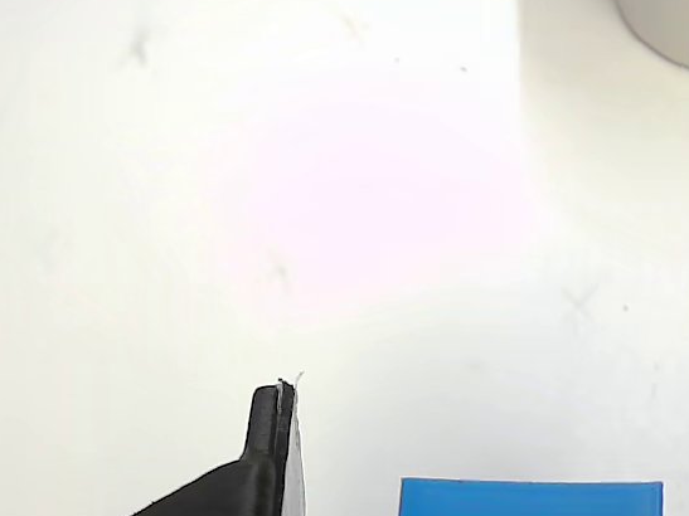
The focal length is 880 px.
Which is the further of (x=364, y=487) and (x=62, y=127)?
(x=62, y=127)

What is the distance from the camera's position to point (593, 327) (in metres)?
0.255

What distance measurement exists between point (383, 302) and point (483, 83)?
91 mm

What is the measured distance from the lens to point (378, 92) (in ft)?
0.997

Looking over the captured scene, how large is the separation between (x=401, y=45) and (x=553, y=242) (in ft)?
0.316

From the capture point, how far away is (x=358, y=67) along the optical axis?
310 mm

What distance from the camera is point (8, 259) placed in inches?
11.46

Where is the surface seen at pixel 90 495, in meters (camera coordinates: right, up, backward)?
(-0.079, -0.073, -0.248)

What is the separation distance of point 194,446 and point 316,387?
4.1 centimetres

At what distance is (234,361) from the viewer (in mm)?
263

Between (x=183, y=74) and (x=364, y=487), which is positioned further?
(x=183, y=74)

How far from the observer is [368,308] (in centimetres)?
26.6

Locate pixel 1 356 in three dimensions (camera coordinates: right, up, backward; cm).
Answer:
(-11.8, -3.4, -27.3)

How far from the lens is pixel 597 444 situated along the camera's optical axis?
237mm

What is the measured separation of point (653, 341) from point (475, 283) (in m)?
0.059

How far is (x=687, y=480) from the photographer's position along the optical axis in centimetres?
22.8

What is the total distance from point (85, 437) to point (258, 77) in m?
0.145

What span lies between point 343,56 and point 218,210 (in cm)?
7.6

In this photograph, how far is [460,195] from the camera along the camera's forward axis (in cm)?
28.1

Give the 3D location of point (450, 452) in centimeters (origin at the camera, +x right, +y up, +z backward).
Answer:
(3.0, -5.6, -24.2)
